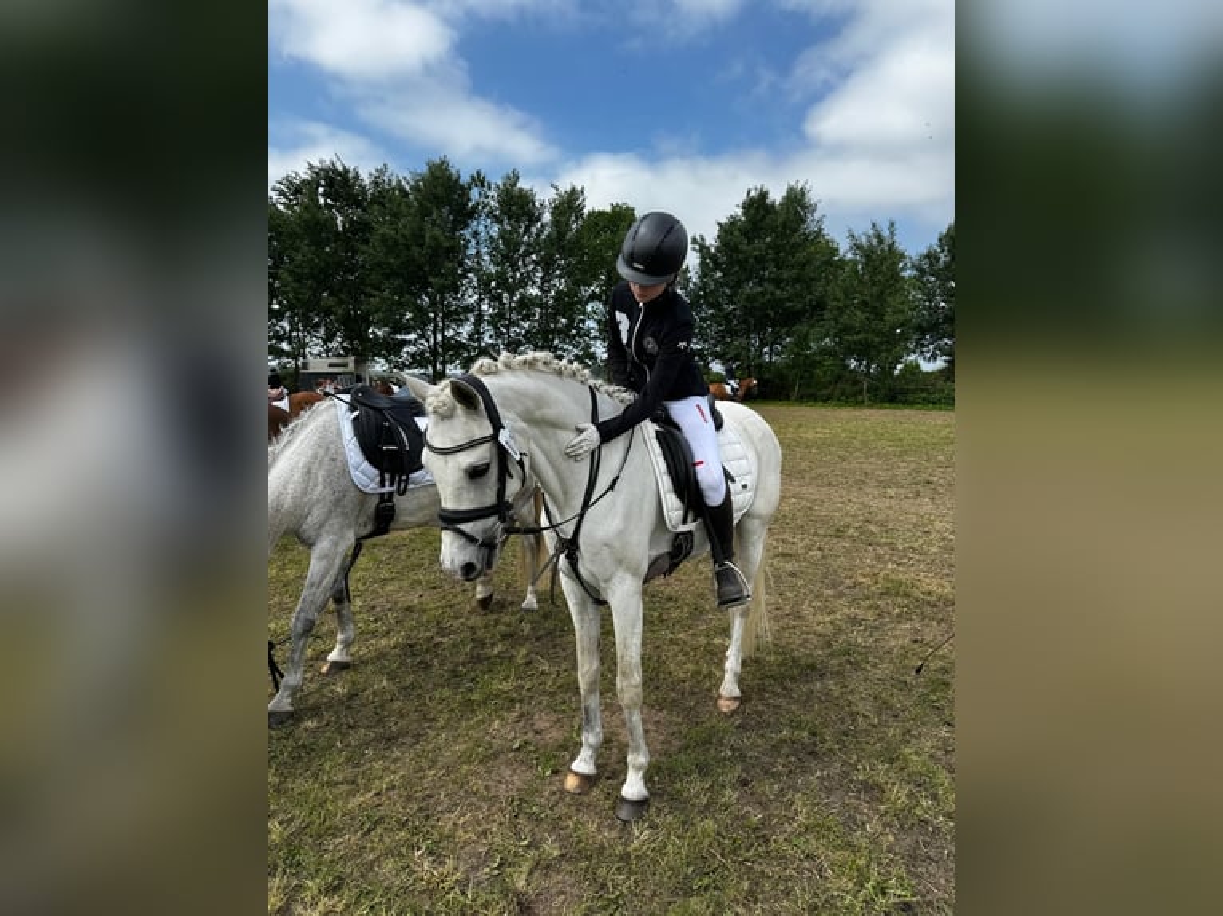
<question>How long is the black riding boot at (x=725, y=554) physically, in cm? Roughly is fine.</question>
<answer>My estimate is 44 cm.</answer>
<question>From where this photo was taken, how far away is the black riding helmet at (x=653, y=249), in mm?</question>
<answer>About 2066 mm.</answer>
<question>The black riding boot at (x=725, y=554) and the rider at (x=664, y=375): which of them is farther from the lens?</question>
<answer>I think the black riding boot.</answer>
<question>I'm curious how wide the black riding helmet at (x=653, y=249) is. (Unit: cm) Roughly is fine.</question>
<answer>About 21 cm.</answer>
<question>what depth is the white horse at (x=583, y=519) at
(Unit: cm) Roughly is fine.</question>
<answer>Looks like 205 cm.</answer>
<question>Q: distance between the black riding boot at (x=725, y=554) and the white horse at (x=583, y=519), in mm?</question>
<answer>About 654 mm apart.</answer>
